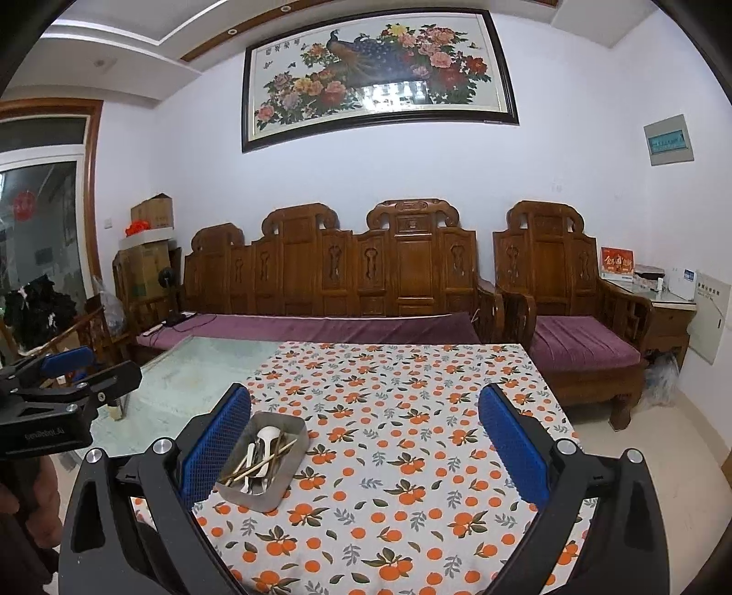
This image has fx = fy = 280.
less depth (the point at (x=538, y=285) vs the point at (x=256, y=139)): The point at (x=538, y=285)
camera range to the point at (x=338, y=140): 1.5 meters
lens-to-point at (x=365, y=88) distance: 1.4 meters
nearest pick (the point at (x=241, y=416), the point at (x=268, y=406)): The point at (x=241, y=416)
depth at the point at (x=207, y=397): 0.7 meters
